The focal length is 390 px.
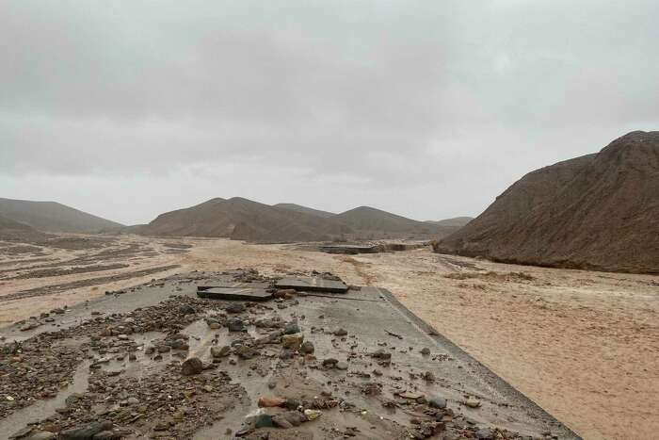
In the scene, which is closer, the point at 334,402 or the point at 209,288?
the point at 334,402

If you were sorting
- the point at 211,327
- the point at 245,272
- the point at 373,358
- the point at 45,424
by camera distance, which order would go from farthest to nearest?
the point at 245,272
the point at 211,327
the point at 373,358
the point at 45,424

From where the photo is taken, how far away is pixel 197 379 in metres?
4.92

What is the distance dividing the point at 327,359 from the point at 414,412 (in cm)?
169

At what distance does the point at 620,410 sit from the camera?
486 centimetres

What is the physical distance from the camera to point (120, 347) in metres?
6.27

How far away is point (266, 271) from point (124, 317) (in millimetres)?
9682

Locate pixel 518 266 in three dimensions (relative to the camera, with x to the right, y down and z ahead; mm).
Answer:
(11575, 2829, 24031)

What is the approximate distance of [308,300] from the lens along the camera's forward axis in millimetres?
10984

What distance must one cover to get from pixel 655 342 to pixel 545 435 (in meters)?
5.51

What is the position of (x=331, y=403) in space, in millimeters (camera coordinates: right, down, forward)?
(26, 2029, 4332)

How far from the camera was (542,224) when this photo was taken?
90.1ft

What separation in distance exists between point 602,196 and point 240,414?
29.1m

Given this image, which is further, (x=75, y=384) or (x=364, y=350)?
(x=364, y=350)

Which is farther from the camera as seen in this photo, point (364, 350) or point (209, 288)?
point (209, 288)

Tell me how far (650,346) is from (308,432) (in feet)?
24.0

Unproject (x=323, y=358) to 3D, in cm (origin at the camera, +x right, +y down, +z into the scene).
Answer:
(-9, 213, 604)

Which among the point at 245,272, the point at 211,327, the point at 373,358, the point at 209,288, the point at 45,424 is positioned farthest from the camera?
the point at 245,272

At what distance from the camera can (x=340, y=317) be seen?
29.5ft

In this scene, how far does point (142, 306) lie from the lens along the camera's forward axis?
9539 mm

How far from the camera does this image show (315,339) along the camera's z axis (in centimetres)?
713

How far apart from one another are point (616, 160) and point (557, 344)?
2771cm

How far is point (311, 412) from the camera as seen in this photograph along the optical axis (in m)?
4.07
